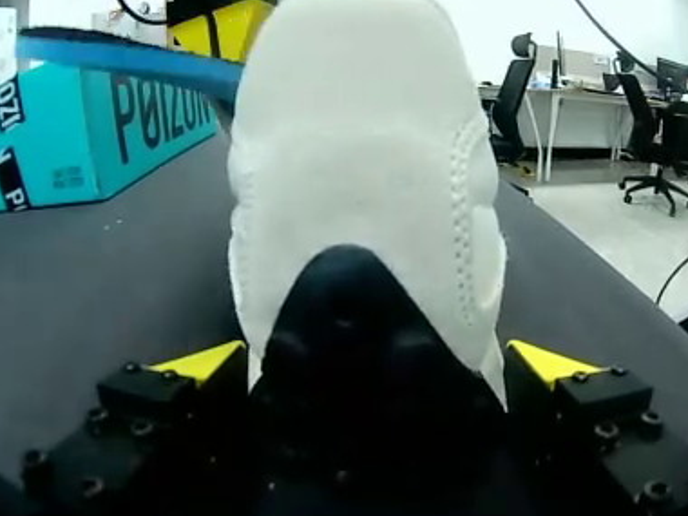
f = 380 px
Check whether the distance from the camera to the point at (x=641, y=82) is below 1 metre.
no
Estimate depth: the point at (x=522, y=109). I need it in m.
about 2.73 metres
How far is it from the point at (x=256, y=225) over to the point at (x=460, y=502)? I need it in m.
about 0.09 metres
Depth check: which is nearer the camera, the point at (x=460, y=502) or the point at (x=200, y=272)?
the point at (x=460, y=502)
